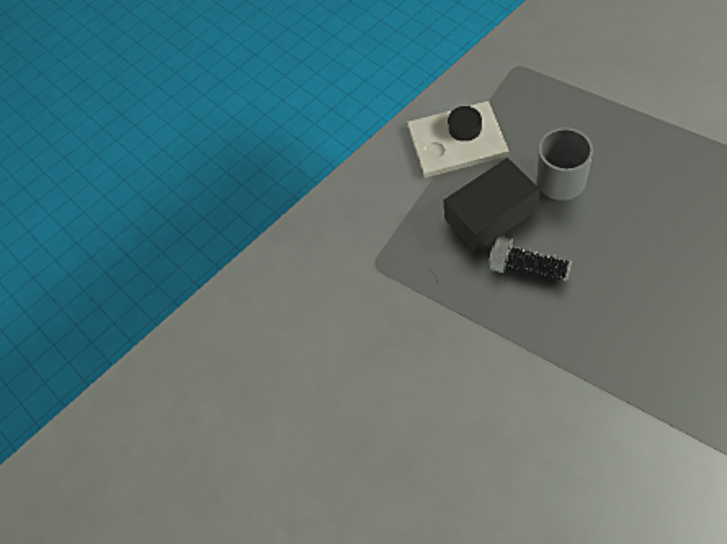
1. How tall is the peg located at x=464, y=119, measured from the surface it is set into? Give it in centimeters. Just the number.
1.4
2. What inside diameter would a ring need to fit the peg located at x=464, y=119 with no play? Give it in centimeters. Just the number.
3.3
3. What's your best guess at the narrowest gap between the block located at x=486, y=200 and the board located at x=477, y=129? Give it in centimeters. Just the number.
2.4
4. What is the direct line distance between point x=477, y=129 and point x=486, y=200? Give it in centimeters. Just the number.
9.3
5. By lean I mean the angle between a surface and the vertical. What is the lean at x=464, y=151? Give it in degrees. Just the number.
90
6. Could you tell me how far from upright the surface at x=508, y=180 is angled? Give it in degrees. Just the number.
90
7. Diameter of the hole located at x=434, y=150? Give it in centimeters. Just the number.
2.1
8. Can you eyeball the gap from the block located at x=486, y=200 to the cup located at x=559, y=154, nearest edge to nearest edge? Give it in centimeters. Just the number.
1.5
